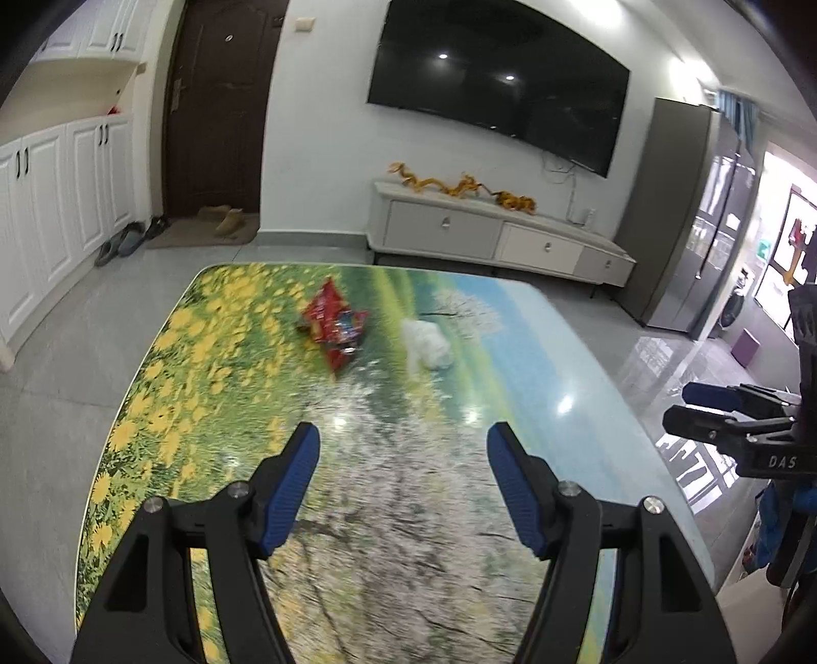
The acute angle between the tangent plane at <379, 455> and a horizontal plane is 0°.
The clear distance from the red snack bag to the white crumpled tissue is 4.8 cm.
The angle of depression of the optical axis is 36°.
